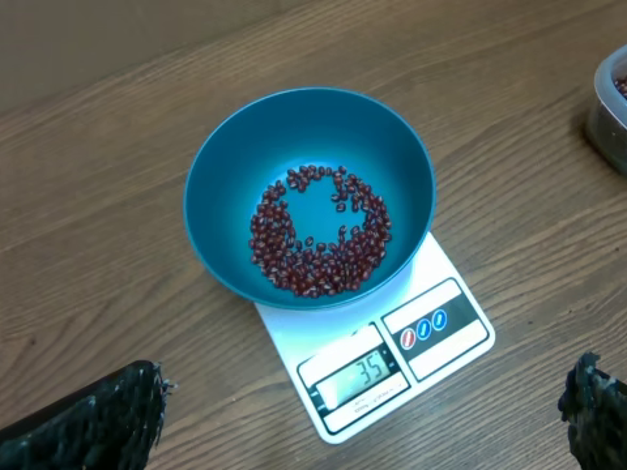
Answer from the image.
Query: Which way is the white scale at pixel (436, 324), left or right of the gripper jaws?
Result: right
Query: Which way is the blue bowl at pixel (239, 171), left or right of the gripper jaws?
Result: left
Query: How far is the blue bowl at pixel (239, 171) in front of your fingers, counting only the direction they point in inches? No need to be exact.
Result: 10 inches
Query: Give the along-axis distance from the fingertip plane to the white scale at pixel (436, 324). Answer in inches. No need to be exact.
Result: 8 inches
